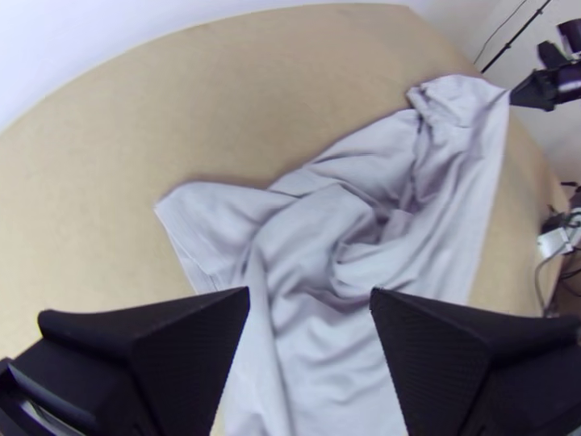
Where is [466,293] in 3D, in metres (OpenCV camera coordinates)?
(0.204, 0.089, 0.272)

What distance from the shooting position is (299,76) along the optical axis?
1.178 ft

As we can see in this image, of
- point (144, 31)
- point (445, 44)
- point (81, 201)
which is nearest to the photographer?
point (81, 201)

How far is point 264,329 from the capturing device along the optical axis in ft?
0.776

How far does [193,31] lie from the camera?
0.359 m

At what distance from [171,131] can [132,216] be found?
0.352 ft

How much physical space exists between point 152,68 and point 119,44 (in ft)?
0.317

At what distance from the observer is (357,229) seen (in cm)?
25.2

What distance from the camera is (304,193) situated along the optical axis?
27.2cm

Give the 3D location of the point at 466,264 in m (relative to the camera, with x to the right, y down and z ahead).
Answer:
(0.204, 0.054, 0.275)

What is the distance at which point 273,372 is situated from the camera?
226mm

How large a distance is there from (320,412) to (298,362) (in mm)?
58

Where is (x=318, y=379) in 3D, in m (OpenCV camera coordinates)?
(0.024, 0.154, 0.232)

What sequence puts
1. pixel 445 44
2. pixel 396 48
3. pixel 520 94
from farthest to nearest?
pixel 445 44
pixel 396 48
pixel 520 94

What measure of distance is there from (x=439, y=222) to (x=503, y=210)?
0.223 m

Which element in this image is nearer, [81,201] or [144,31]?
[81,201]

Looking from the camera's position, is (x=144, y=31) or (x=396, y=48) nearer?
(x=144, y=31)

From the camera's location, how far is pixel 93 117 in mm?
272

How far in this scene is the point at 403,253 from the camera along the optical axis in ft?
0.823

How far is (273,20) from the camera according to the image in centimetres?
40.5

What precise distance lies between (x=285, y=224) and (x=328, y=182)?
0.065 metres

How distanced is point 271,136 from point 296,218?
115mm

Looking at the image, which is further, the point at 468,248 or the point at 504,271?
the point at 504,271
